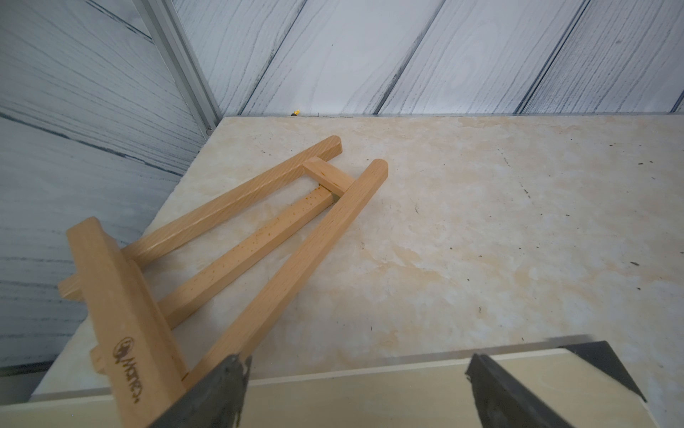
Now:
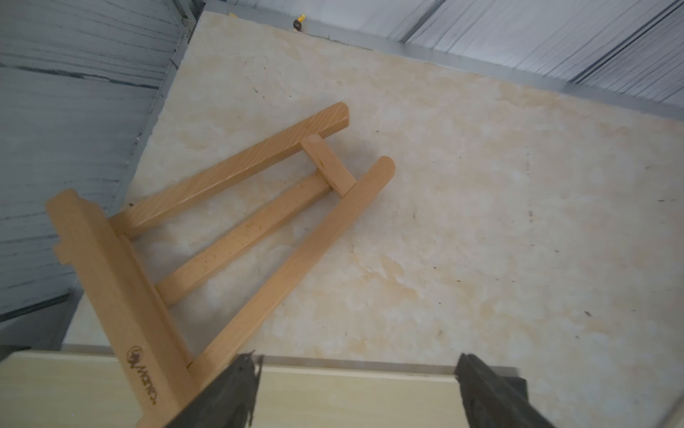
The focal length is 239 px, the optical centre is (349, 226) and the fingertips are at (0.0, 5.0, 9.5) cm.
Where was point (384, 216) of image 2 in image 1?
[388, 214]
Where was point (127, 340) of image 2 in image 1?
[117, 333]
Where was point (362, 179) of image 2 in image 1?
[360, 177]
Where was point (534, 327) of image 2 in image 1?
[583, 286]
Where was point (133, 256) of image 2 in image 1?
[139, 277]
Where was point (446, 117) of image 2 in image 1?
[422, 142]
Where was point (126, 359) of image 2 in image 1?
[112, 354]
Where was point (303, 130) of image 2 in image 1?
[304, 156]
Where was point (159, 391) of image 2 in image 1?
[145, 384]
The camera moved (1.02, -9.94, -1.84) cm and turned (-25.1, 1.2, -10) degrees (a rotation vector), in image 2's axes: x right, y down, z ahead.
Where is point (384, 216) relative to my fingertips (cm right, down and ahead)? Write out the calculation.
Same point in image 1: (388, 214)
Lens distortion: small
Corrected for the turn = (388, 214) rotated by (25.1, -1.2, 10) degrees = (399, 108)
Parallax in y = 108 - 216 = -108 px
Pixels from centre = 108 - 226 = -118 px
Depth = (focal length × move down - pixels from centre × move ahead) / parallax = (239 × (-9.94) - (-118) × (-1.84)) / (-108) = (-2375.66 - 217.12) / (-108) = -2592.78 / (-108) = 24.0 cm
Right of the camera = (x - centre x) × depth / focal length = (384 - 349) × 24.0 / 239 = 3.5 cm
Down from the camera = (y - centre y) × depth / focal length = (216 - 226) × 24.0 / 239 = -1.0 cm
Offset = (right, down, depth) - fingertips = (3.5, -1.0, 24.0) - (0.0, 5.0, 9.5) = (3.5, -6.0, 14.5) cm
Between the fingers? no
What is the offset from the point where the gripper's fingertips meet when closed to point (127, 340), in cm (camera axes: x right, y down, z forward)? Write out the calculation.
Same point in image 1: (117, 333)
Lens distortion: small
Corrected for the turn = (117, 333) rotated by (25.1, -1.2, 10) degrees = (115, 184)
Parallax in y = 184 - 340 = -156 px
Pixels from centre = 184 - 226 = -42 px
Depth = (focal length × move down - pixels from centre × move ahead) / parallax = (239 × (-9.94) - (-42) × (-1.84)) / (-156) = (-2375.66 - 77.28) / (-156) = -2452.94 / (-156) = 15.7 cm
Right of the camera ≈ -14.7 cm
Down from the camera ≈ 7.1 cm
Offset = (right, down, depth) - fingertips = (-14.7, 7.1, 15.7) - (0.0, 5.0, 9.5) = (-14.7, 2.1, 6.2) cm
Between the fingers? no
